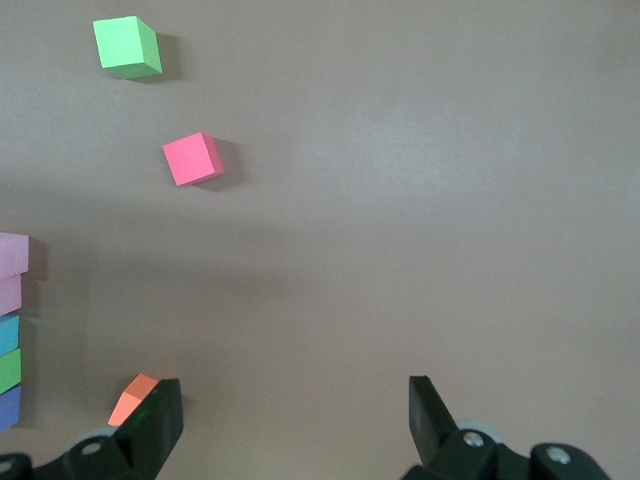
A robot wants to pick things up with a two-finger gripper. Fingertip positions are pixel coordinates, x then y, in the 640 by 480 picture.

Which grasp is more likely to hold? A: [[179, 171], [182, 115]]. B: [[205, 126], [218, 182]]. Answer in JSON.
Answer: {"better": "B", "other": "finger_hits_object"}

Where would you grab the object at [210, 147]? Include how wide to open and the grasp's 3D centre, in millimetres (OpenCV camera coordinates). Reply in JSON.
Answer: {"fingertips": [[184, 133], [207, 187]], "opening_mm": 86, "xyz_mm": [-190, -122, 579]}

